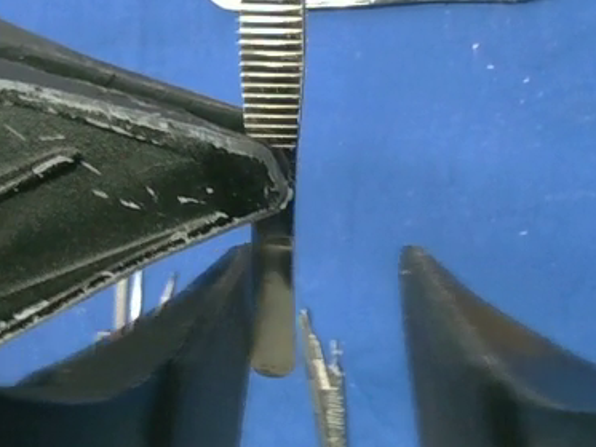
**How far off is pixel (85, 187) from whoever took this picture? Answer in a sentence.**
Pixel (85, 187) is at a depth of 0.112 metres.

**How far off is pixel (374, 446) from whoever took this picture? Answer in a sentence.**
Pixel (374, 446) is at a depth of 0.414 metres.

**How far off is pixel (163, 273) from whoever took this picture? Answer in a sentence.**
Pixel (163, 273) is at a depth of 0.493 metres.

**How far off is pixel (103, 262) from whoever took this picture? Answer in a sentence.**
Pixel (103, 262) is at a depth of 0.118 metres.

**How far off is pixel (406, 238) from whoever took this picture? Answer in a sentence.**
Pixel (406, 238) is at a depth of 0.386 metres.

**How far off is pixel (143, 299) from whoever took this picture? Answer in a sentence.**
Pixel (143, 299) is at a depth of 0.507 metres.

